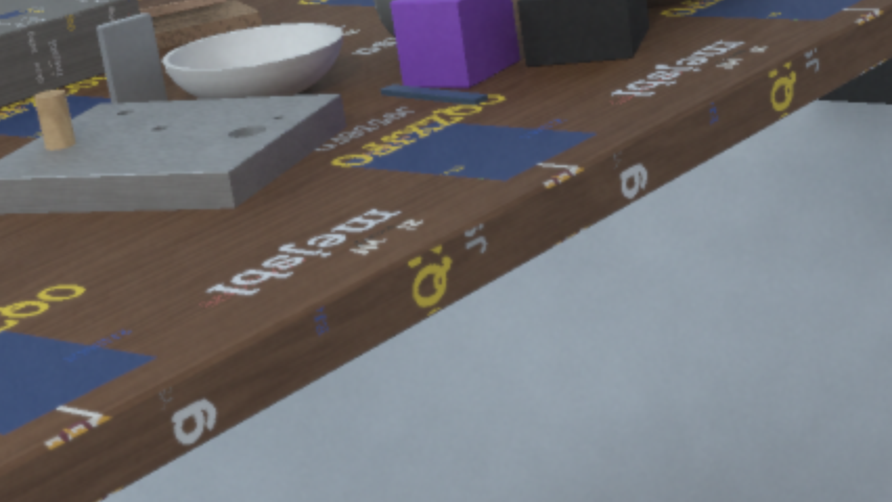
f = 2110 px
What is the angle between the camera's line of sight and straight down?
roughly 72°
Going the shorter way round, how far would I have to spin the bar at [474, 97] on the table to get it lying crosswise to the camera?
roughly 45°
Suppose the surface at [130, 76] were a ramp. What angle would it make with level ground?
roughly 90°
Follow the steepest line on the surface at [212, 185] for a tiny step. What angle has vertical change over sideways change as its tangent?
roughly 90°
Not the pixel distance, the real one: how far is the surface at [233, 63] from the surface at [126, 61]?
roughly 6 cm
